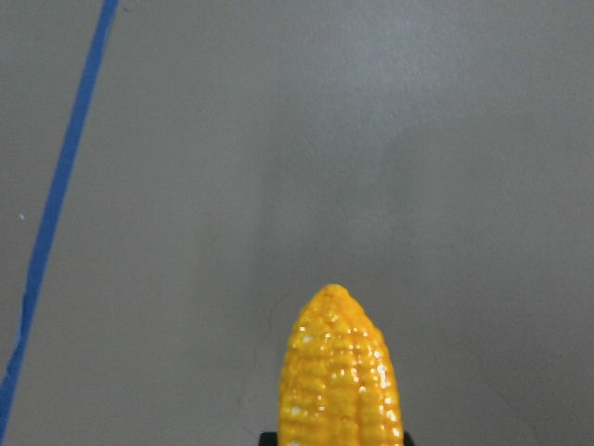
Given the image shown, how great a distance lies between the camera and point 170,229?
0.815 feet

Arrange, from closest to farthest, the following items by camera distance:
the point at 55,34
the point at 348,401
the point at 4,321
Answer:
the point at 348,401 → the point at 4,321 → the point at 55,34

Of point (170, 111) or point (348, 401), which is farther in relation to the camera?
point (170, 111)

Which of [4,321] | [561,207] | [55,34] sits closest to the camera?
[561,207]

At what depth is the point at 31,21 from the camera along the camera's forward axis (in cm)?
30.0

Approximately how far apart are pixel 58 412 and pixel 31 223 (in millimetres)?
111

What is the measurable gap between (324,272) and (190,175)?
0.322ft

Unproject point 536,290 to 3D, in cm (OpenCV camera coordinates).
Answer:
(12.2, 3.5, 21.8)

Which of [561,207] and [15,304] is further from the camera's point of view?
[15,304]

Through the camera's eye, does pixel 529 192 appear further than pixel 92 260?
No

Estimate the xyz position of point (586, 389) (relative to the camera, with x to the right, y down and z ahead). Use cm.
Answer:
(13.9, 8.1, 20.5)

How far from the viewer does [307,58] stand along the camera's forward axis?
264 millimetres

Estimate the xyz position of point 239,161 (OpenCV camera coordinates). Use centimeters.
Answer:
(-3.4, -3.6, 25.3)

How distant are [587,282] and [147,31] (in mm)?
300

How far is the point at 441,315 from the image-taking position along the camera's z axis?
22.1 cm

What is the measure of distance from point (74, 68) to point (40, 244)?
0.12 m

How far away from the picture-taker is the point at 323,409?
136 millimetres

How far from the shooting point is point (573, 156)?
9.10 inches

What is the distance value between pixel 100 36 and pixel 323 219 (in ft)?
0.64

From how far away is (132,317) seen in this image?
24.0 centimetres

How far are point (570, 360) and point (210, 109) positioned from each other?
0.781ft

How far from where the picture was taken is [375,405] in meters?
0.14

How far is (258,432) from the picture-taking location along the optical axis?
0.22 m
